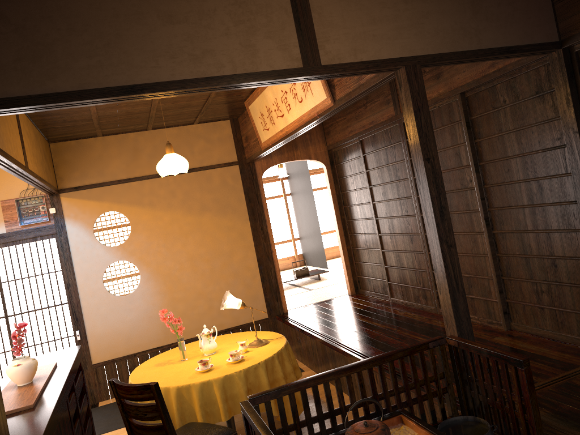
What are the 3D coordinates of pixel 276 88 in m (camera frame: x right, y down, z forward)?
(-0.12, -1.06, 4.62)

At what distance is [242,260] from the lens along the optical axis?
6399 mm

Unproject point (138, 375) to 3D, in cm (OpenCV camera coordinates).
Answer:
(-122, 138, 403)

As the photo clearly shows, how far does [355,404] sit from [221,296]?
435 cm

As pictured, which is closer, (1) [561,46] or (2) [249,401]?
(2) [249,401]

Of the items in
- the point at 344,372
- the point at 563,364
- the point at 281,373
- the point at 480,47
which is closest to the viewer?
the point at 344,372

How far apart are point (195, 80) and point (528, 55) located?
84.2 inches

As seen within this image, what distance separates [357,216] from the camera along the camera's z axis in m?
6.52

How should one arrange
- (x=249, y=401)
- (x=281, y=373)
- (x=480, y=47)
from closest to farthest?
1. (x=249, y=401)
2. (x=480, y=47)
3. (x=281, y=373)

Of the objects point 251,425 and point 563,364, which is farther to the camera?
point 563,364

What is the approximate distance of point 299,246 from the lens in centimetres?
1552

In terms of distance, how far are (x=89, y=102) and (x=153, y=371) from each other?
2.51 metres

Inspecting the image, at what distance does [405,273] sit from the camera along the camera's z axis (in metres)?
5.55

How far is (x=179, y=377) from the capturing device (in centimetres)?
375

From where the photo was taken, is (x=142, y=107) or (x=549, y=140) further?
(x=142, y=107)

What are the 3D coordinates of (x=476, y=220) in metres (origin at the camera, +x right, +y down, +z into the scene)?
(1.59, 0.15, 4.28)

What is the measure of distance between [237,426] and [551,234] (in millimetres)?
3000

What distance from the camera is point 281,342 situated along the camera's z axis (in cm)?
416

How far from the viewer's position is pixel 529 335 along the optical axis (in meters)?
3.95

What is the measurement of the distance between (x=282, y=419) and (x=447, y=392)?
0.93m

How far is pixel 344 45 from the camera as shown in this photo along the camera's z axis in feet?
8.88

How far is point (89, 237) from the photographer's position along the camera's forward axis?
5.86 metres

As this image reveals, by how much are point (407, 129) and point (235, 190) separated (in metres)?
3.81
